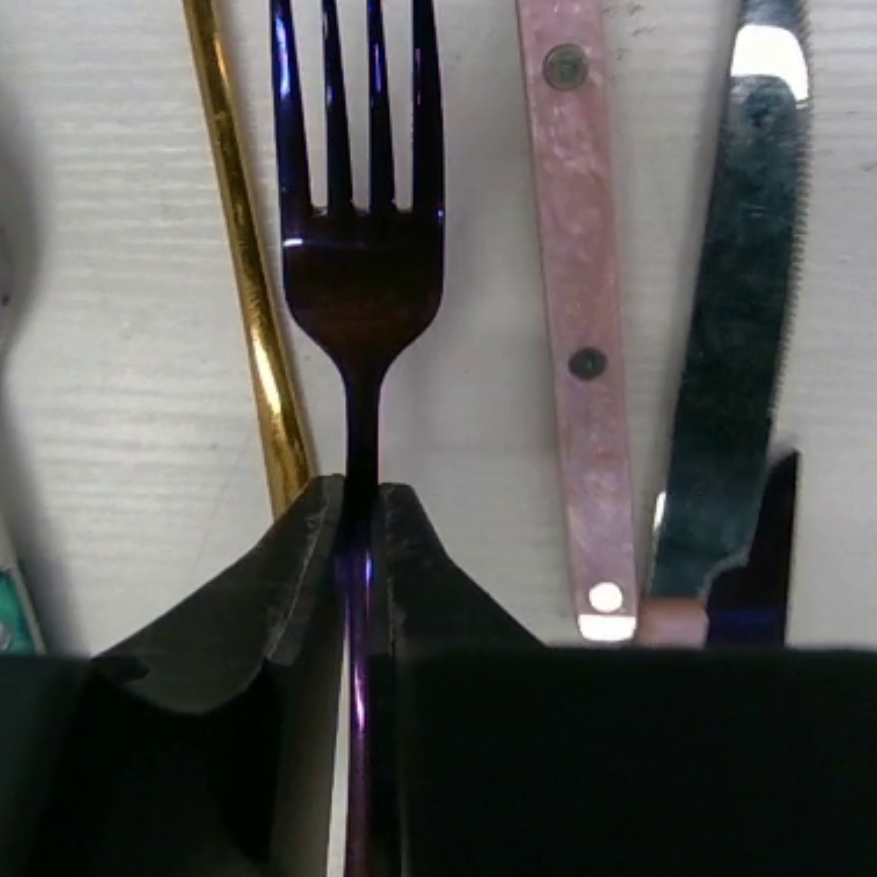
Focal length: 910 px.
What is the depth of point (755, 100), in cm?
13.6
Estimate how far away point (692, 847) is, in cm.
3.0
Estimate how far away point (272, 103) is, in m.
0.13
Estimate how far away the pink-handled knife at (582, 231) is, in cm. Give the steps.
Real size ≈ 1.1 cm
Edges: (542, 235), (614, 229)
Apparent size = √((614 - 542)² + (235 - 229)²) = 72 px
Distance = focal length · real size / apparent size = 910 · 1.1 / 72 = 13.9 cm
